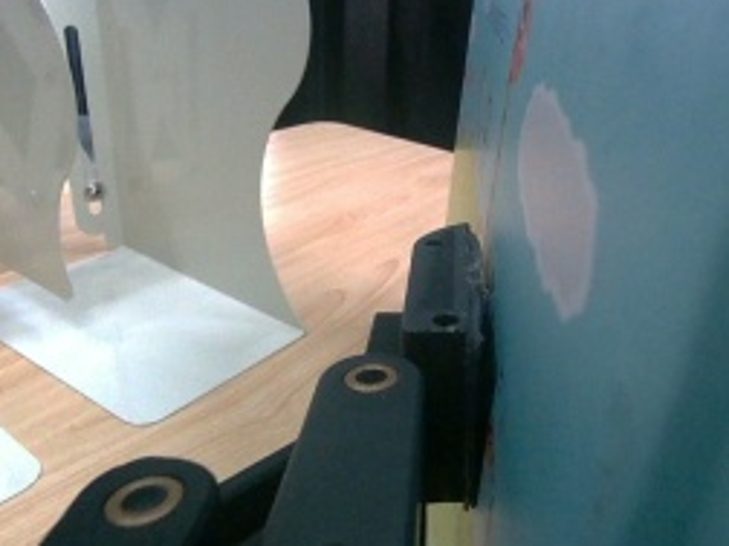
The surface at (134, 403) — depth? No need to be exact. 251mm
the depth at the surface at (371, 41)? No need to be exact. 1547mm
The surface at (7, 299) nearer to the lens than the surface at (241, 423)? No
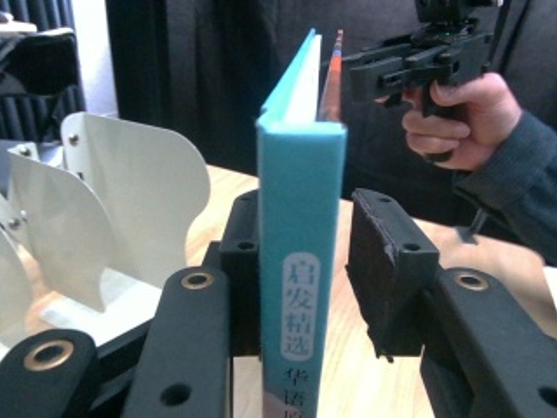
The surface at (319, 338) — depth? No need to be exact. 70mm
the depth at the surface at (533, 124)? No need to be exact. 332mm
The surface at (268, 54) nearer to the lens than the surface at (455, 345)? No
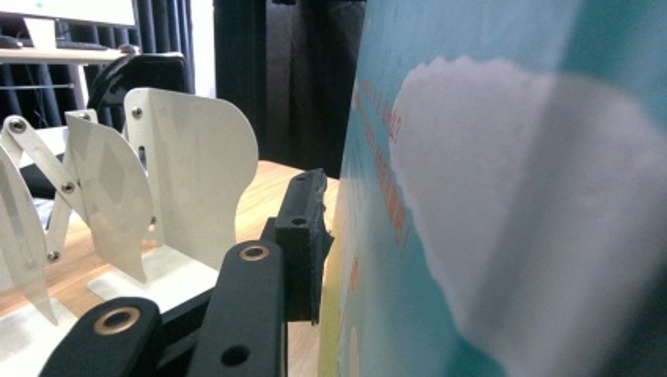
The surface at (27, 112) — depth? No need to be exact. 1485mm
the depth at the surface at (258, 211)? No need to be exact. 479mm
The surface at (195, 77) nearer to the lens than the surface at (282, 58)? No
